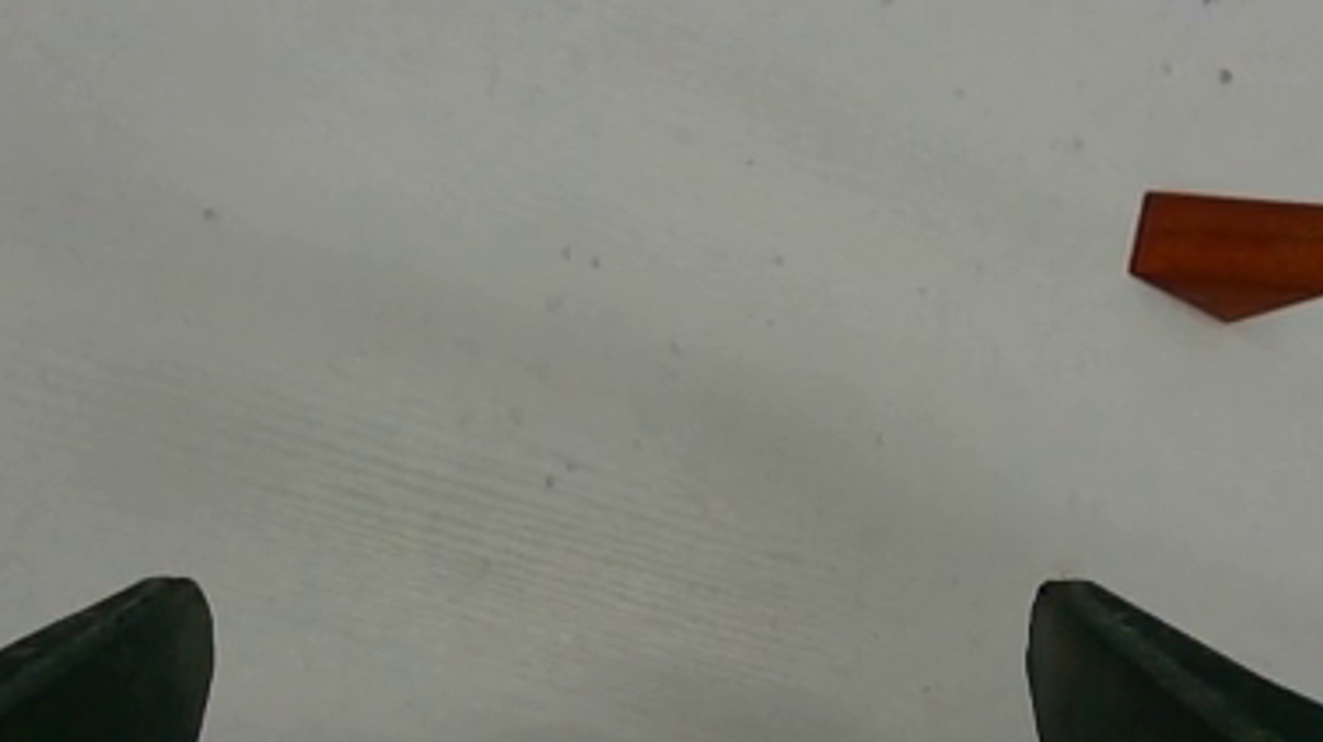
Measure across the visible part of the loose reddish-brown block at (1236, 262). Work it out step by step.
Actual span ≈ 3.8 cm
Opposite edges: (1232, 321), (1242, 199)
Span in pixels = √((1242 - 1232)² + (321 - 199)²) = 122 px
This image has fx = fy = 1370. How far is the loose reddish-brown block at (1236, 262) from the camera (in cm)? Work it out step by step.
Depth = focal length · actual span / span in pixels = 1370 · 3.8 / 122 = 42.7 cm
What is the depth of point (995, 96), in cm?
41.2
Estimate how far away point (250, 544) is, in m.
0.309
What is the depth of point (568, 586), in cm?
33.7
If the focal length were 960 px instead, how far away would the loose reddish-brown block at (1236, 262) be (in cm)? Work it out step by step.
Depth = focal length · actual span / span in pixels = 960 · 3.8 / 122 = 29.9 cm
